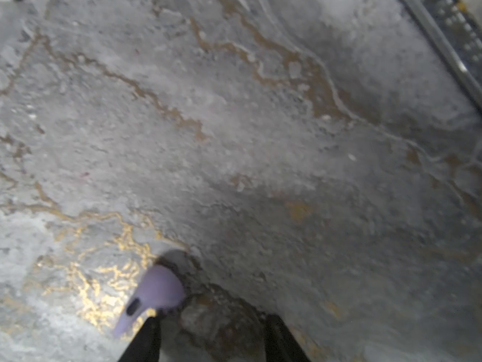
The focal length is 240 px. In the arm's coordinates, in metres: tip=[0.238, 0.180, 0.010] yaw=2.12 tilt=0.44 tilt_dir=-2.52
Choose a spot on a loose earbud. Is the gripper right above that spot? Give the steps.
Loose earbud: pixel (158, 289)
Spot straight below the gripper: (209, 325)
Error right in the picture ≈ -0.019 m
Error up in the picture ≈ 0.014 m
Picture right, in the arm's axes = (cos(yaw), sin(yaw)) = (cos(2.12), sin(2.12)) = (-0.522, 0.853)
Picture up, in the arm's axes = (-sin(yaw), cos(yaw)) = (-0.853, -0.522)
Move = error right × picture right + error up × picture up = -0.019 × (-0.522, 0.853) + 0.014 × (-0.853, -0.522) = (-0.002, -0.024) m
New position = tip + move = (0.238, 0.180) + (-0.002, -0.024) = (0.236, 0.156) m
Length of the move = √((-0.002)² + (-0.024)²) = 0.024 m
Lined up (within 0.02 m)? 0.024 ≥ 0.02, so no
